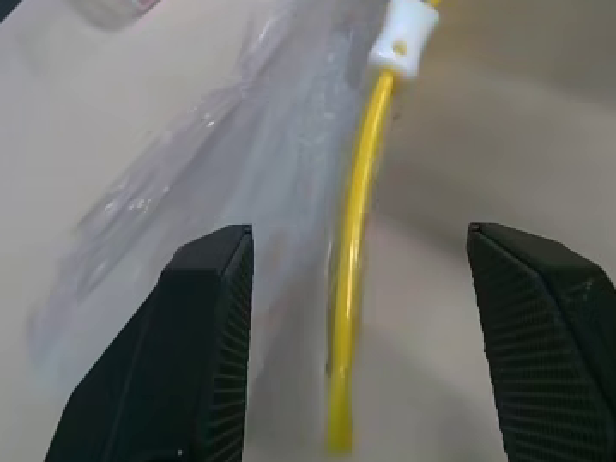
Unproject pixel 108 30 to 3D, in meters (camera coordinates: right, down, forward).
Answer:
(-0.109, -0.110, 0.362)

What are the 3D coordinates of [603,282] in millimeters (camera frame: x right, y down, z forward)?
(33, 6, 77)

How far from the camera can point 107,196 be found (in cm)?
24.4

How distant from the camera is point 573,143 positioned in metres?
0.158

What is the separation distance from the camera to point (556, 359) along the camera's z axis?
0.073 meters

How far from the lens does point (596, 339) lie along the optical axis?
6.9 centimetres

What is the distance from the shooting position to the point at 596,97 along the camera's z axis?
0.163 m

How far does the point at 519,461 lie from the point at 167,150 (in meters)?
0.179

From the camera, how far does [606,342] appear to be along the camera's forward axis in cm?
6.9

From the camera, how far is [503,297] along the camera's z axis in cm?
9.5

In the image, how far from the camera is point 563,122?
0.163m

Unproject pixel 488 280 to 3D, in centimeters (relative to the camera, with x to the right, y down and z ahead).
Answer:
(2.8, 0.8, 10.8)

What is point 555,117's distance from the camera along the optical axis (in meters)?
0.165
